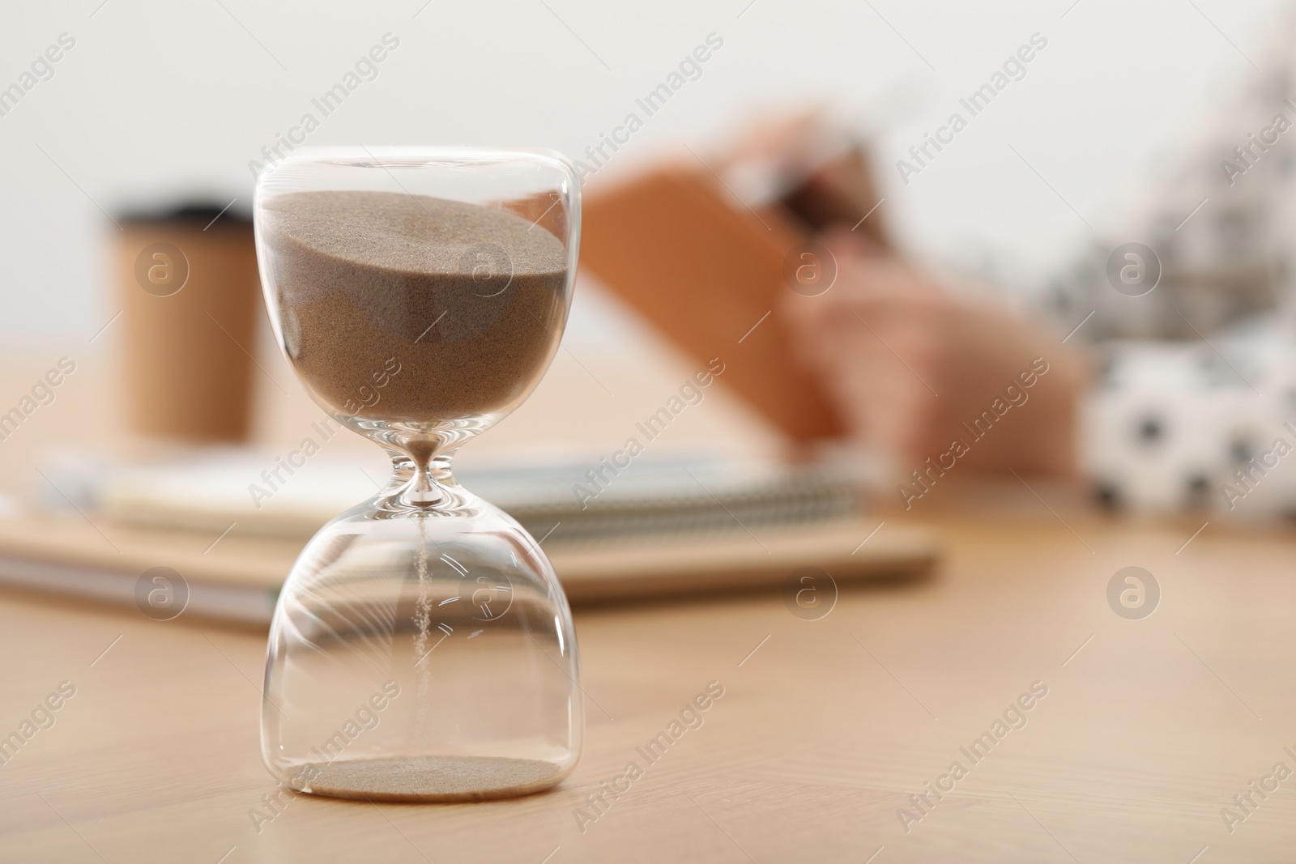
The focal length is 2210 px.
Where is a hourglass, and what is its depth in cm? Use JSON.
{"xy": [427, 552], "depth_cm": 42.8}
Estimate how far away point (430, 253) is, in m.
0.41
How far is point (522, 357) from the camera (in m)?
0.42
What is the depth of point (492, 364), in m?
0.41
